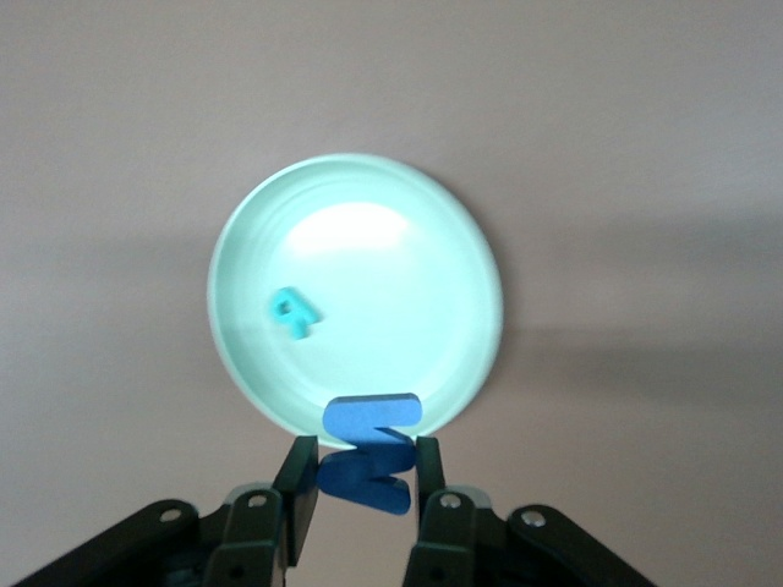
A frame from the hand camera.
Sliding the teal letter at (294, 312) over to the blue letter at (367, 450) would move it in the image in this vertical direction: down.
toward the blue letter at (367, 450), the camera-relative depth direction for the teal letter at (294, 312): closer
